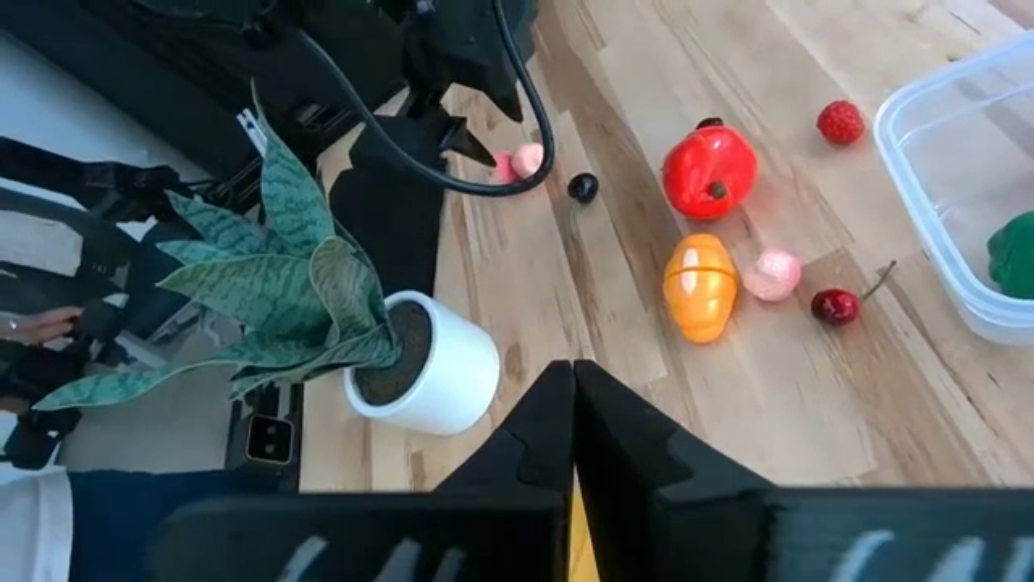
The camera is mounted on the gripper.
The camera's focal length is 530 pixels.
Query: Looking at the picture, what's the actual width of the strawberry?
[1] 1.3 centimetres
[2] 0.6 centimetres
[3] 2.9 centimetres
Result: 3
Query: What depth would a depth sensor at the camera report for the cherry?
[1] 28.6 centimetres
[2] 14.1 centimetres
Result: 1
